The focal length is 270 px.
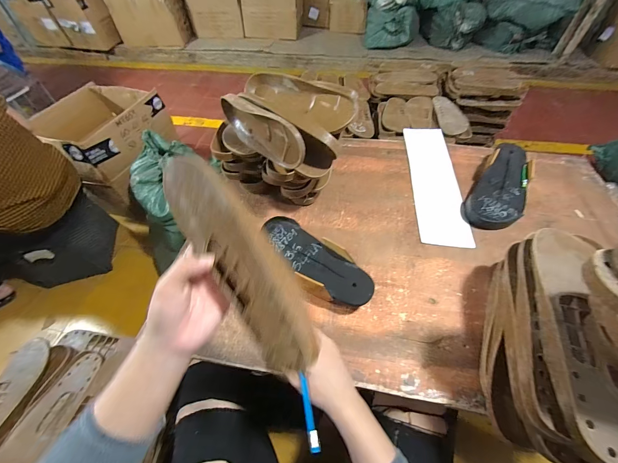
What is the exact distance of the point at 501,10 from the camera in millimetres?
2002

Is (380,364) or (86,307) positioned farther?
(86,307)

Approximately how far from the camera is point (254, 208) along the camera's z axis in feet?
1.919

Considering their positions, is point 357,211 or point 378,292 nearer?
point 378,292

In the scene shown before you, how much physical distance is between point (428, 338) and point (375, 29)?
262.6 centimetres

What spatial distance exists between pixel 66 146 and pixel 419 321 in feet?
4.385

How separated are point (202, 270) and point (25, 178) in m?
1.045

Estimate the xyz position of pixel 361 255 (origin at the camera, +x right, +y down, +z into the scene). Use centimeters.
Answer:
(10.1, 4.5, 50.5)

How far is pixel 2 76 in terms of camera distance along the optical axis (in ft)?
3.701

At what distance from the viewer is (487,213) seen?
53.5cm

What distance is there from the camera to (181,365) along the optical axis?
0.283 meters

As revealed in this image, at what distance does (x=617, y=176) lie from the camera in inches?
51.09

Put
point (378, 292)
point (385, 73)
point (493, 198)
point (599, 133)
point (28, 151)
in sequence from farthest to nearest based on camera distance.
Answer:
point (599, 133), point (385, 73), point (28, 151), point (493, 198), point (378, 292)

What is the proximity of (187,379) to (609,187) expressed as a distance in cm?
106.3

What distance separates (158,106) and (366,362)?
1453mm

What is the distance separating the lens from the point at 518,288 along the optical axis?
0.360 m

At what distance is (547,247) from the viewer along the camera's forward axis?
1.151 ft

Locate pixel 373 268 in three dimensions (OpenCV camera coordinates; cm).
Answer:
(12.0, 6.8, 49.0)

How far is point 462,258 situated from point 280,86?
0.491m

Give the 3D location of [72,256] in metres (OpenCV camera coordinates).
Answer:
(-0.941, 0.100, 1.056)

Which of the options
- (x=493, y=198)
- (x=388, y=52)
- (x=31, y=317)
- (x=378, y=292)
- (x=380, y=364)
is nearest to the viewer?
(x=380, y=364)

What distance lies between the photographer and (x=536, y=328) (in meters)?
0.318

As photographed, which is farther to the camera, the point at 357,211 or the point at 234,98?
the point at 357,211
